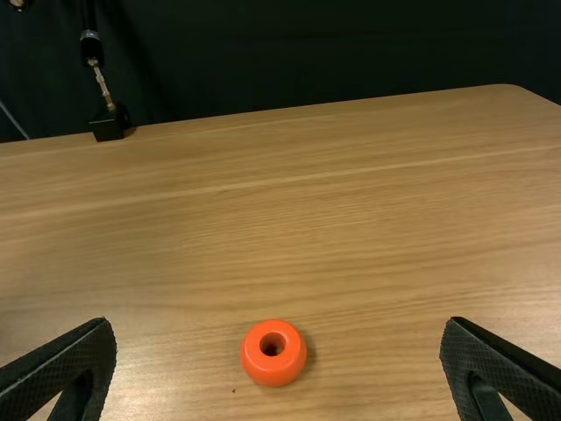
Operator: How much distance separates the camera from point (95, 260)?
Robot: about 33.3 centimeters
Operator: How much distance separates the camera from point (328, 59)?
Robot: about 63.4 centimeters
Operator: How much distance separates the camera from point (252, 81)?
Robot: about 65.9 centimeters
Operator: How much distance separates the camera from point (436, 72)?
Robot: about 64.5 centimeters
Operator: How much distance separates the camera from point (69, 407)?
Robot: about 8.1 centimeters
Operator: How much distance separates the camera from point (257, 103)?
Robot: about 68.4 centimeters
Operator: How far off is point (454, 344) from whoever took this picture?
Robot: about 8.7 centimeters
